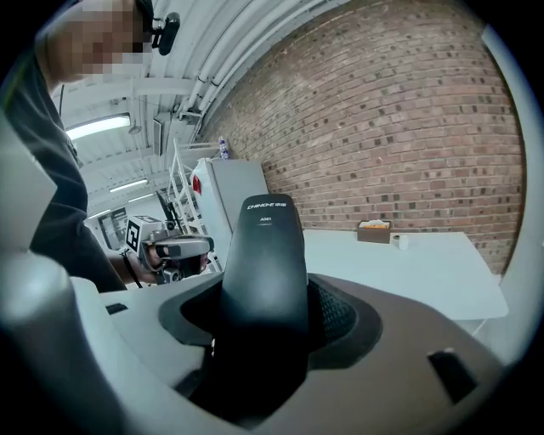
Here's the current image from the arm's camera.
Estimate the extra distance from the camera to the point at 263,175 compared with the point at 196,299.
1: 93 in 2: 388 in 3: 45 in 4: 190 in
3
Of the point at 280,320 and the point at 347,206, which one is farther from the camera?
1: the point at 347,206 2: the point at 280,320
1
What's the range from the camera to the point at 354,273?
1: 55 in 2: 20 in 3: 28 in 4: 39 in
2
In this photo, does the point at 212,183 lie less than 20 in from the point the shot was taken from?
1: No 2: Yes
1
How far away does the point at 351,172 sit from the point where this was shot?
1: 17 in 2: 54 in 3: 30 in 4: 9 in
3
